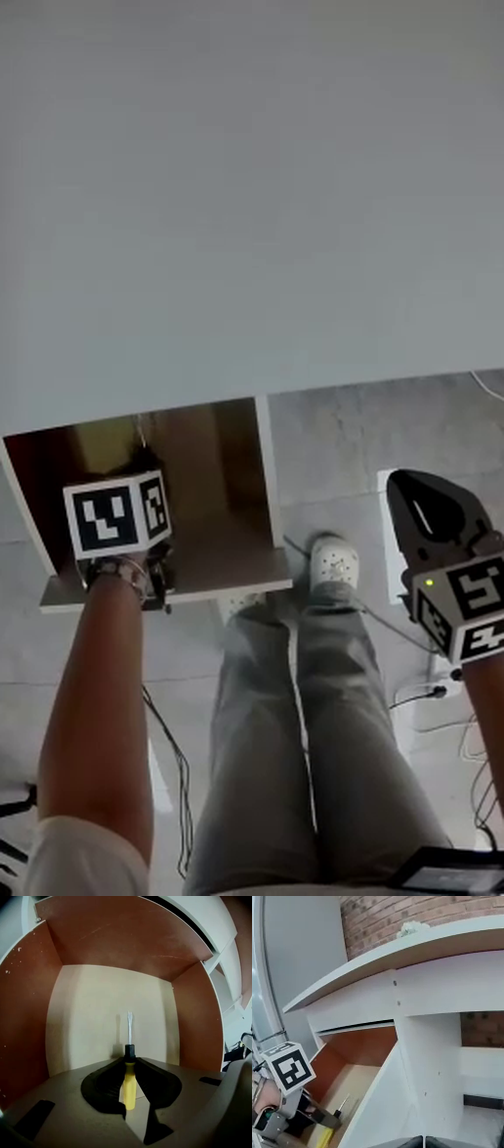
[request] what depth is the yellow handle at (x=323, y=1139) at
I need it in inches.
[reply] The depth is 9.8 inches.
[request] Which one's further back, the point at (x=351, y=1081) or the point at (x=457, y=987)?
[reply] The point at (x=351, y=1081), I'd say.
[request] Of the point at (x=371, y=1029) and the point at (x=371, y=1127), is the latter farther from the camera? (yes/no)
[reply] no
